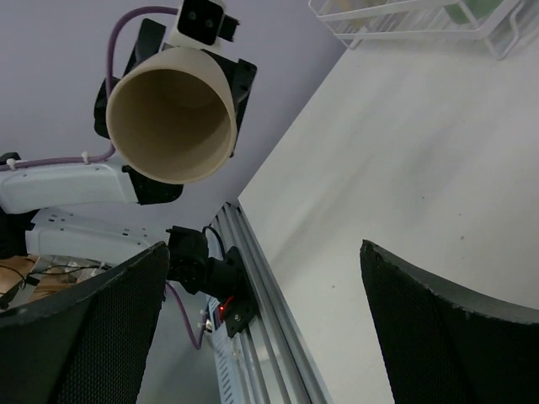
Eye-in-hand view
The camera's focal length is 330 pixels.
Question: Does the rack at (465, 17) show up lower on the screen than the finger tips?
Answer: no

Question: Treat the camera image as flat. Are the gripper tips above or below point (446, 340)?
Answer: above

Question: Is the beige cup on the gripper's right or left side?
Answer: left

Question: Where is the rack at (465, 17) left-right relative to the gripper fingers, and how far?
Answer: 22.6 centimetres to the right

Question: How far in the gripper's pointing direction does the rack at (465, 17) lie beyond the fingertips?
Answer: 31.4 centimetres

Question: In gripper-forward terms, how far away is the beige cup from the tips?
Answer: 14.8 centimetres

